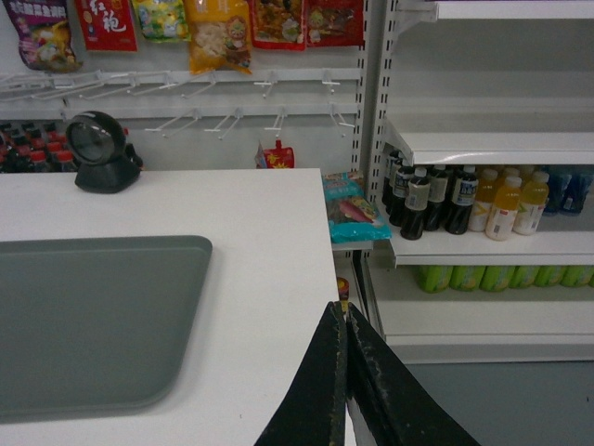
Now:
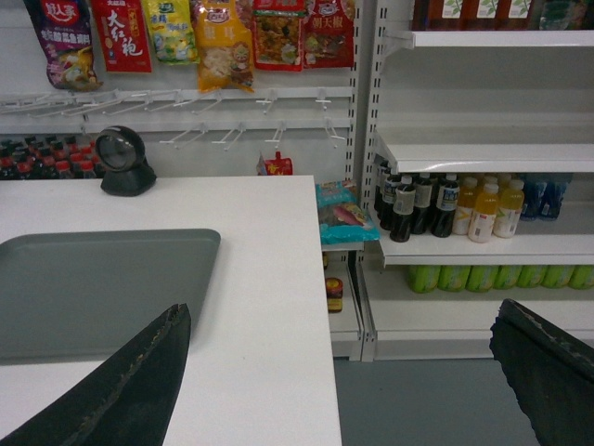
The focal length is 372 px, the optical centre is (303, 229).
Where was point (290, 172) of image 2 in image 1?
[292, 163]
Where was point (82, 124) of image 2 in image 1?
[62, 109]
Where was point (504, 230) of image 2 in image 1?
[525, 227]
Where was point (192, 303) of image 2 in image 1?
[176, 334]
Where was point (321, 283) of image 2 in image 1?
hidden
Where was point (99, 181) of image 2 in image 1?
[74, 176]
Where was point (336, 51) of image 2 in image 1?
[343, 27]
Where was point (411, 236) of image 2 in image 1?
[424, 233]
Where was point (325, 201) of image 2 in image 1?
[330, 194]
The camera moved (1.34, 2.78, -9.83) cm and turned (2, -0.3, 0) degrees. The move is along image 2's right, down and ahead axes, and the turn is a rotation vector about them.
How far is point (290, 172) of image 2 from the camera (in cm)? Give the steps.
Match in image 1: (292, 163)
Lens distortion: small
With the camera's turn undone = (292, 163) rotated by (-2, 0.3, 0) degrees = (294, 176)
Shift in x = 294 - 290 = 4 px, too small to triangulate
Estimated depth ≈ 126.3 cm
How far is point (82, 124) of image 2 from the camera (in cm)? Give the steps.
Match in image 1: (62, 109)
Lens distortion: small
With the camera's turn undone = (62, 109) rotated by (-2, 0.3, 0) degrees = (67, 124)
Shift in x = 67 - 82 = -15 px
Pixels from centre = 67 - 303 = -236 px
Depth = (focal length * move right - pixels from centre * move ahead) / shift = (372 * 1.34 - (-236) * (-9.83)) / (-15) = (498.48 - 2319.88) / (-15) = -1821.4 / (-15) = 121.4 cm
